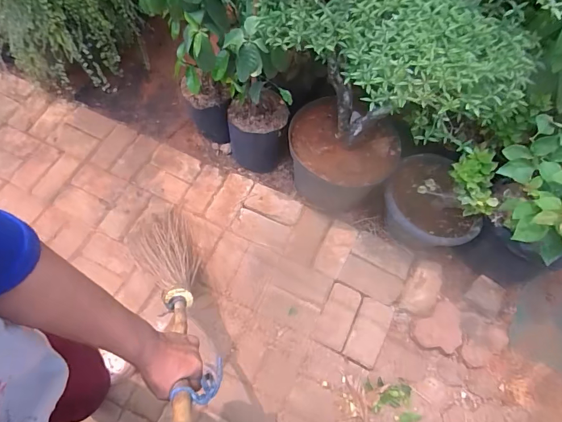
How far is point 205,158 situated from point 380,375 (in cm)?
99.0

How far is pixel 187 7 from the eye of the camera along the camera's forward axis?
1038 mm

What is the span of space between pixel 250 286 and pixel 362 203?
19.79 inches

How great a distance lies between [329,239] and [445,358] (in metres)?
0.54

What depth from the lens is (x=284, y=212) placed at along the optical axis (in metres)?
1.39

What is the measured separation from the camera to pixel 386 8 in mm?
839

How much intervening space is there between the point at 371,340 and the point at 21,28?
5.227 feet

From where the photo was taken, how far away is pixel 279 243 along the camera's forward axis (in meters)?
1.35

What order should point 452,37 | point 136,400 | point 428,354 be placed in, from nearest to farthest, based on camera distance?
1. point 452,37
2. point 136,400
3. point 428,354

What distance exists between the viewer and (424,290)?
4.308ft

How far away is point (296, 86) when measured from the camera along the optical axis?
1.39 m

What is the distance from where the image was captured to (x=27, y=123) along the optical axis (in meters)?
1.54

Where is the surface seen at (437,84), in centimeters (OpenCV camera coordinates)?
(30.9, -25.0, 76.1)

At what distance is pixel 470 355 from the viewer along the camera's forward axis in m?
1.24

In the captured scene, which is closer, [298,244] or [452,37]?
[452,37]

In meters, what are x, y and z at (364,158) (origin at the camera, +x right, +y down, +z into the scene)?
(0.274, -0.171, 1.262)

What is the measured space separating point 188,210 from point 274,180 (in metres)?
0.34

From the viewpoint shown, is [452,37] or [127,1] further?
[127,1]

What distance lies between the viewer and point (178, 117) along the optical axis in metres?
1.57

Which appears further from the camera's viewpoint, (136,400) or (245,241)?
(245,241)

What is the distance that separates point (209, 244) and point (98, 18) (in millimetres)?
895

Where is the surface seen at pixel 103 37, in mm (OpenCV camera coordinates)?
(-662, -646, 1410)

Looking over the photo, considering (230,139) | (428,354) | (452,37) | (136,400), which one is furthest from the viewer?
(230,139)
